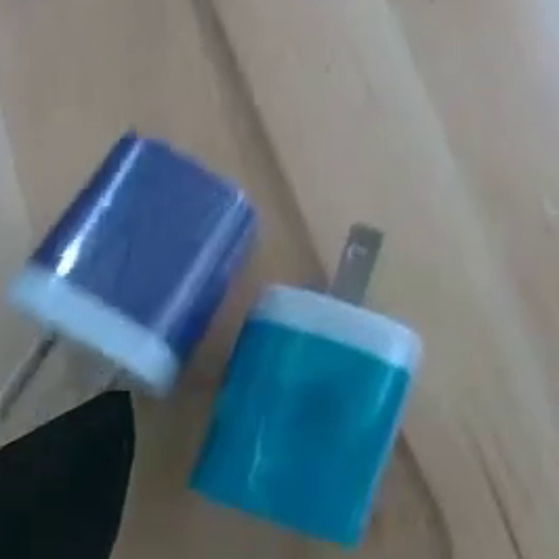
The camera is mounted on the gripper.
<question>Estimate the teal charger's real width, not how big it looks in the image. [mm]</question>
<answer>28</answer>
